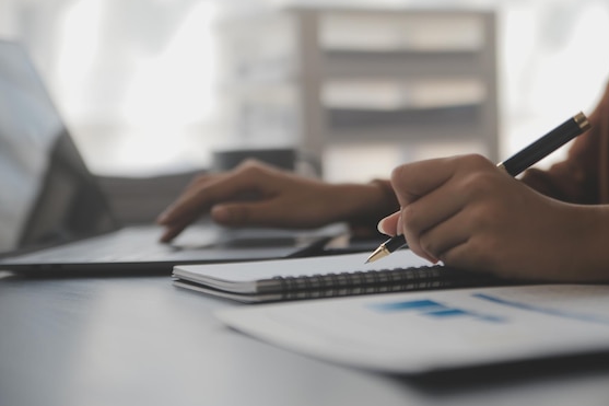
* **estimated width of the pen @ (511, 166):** 1.0 centimetres
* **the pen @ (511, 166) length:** 14.6 centimetres
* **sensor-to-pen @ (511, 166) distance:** 77.2 centimetres
